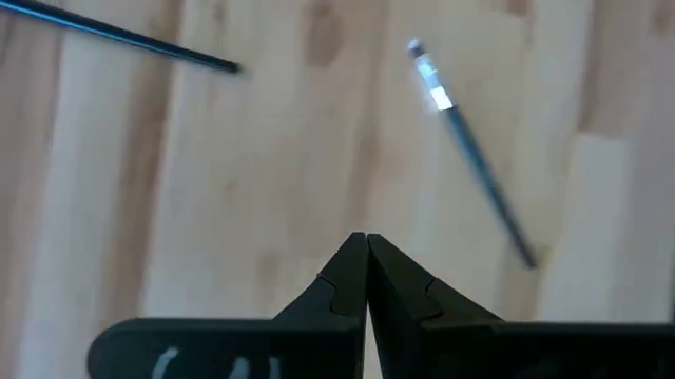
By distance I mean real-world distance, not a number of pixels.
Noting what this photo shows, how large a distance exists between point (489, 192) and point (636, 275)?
0.390 ft

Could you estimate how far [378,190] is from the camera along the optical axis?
17.4 centimetres

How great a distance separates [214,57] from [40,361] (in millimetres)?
150

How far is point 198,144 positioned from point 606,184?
0.233 metres

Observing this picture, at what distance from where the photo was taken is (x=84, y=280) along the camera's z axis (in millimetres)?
146

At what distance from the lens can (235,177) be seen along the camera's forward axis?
6.23 inches

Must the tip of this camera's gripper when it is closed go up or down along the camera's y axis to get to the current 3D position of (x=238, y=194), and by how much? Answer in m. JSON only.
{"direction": "up", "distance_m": 0.019}

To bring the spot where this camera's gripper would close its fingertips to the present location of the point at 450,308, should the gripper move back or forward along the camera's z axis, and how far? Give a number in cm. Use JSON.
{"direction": "back", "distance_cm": 4.8}

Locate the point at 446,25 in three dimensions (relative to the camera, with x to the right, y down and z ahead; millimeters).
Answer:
(56, -89, 180)

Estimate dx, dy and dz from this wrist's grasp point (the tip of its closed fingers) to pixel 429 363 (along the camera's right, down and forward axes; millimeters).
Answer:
(5, 9, -54)

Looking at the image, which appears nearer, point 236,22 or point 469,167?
point 236,22

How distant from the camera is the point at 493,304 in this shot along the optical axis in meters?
0.190

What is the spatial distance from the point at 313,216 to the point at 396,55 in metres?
0.092

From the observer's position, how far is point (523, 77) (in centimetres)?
19.1

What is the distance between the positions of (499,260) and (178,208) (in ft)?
0.553

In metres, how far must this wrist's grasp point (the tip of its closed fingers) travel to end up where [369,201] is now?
0.065

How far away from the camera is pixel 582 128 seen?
0.201 m

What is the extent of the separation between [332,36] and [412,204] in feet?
0.306

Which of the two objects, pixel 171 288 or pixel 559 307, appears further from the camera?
pixel 559 307

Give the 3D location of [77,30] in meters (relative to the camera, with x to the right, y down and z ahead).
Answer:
(-0.111, -0.069, 0.142)

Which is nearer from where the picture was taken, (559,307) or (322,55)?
(322,55)

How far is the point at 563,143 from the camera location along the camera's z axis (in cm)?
19.8

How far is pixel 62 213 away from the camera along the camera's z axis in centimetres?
14.3

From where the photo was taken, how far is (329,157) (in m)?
0.168

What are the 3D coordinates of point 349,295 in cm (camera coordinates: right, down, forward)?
(0.2, 2.0, 6.6)
